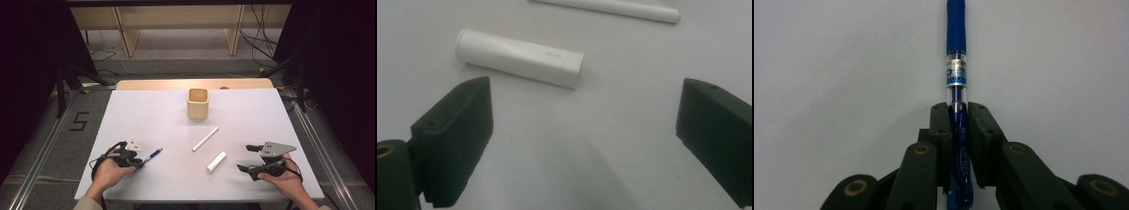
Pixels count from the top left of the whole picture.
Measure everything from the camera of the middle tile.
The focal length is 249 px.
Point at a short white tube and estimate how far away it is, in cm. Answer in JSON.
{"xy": [520, 57], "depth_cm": 17.1}
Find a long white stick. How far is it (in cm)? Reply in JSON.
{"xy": [603, 5], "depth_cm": 24.0}
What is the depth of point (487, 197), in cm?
13.2
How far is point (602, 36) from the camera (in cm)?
22.0
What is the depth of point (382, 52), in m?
0.198
